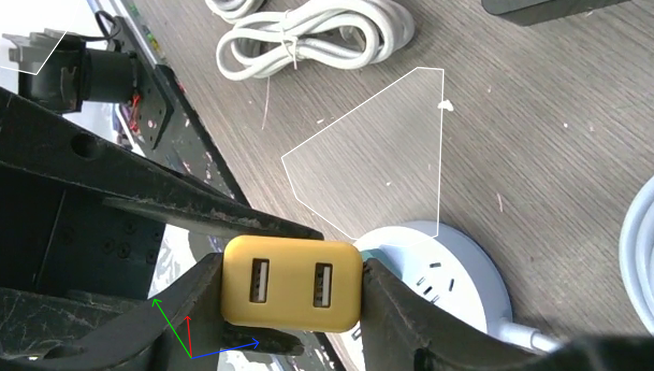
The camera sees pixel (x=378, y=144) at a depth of 0.316 m.
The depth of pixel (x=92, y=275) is 0.165 m.
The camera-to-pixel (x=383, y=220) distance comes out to 0.316 m.
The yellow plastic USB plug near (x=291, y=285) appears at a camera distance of 0.127 m.
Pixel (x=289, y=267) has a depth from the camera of 0.128 m.
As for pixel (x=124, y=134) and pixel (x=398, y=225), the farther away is pixel (x=124, y=134).
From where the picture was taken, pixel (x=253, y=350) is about 0.143 m away.
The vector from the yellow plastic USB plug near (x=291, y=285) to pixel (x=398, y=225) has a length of 0.167 m.
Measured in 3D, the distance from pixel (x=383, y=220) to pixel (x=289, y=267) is 0.194 m.
